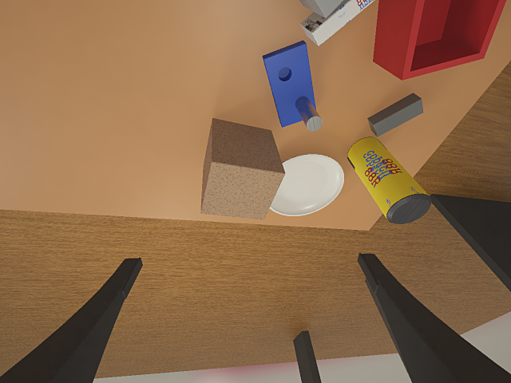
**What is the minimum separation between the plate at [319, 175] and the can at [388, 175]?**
~15 millimetres

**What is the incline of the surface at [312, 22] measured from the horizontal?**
~90°

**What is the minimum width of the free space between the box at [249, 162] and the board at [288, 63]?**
~16 millimetres

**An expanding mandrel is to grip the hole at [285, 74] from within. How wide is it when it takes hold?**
~16 millimetres

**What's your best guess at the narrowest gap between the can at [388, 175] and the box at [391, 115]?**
~9 millimetres

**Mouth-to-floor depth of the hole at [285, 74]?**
~12 millimetres

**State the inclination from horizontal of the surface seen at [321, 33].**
~1°

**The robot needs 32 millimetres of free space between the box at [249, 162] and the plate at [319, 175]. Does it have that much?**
No

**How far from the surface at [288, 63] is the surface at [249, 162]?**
~121 millimetres

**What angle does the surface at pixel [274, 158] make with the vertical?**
~0°

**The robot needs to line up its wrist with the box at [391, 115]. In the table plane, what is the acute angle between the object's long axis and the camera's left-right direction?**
~32°

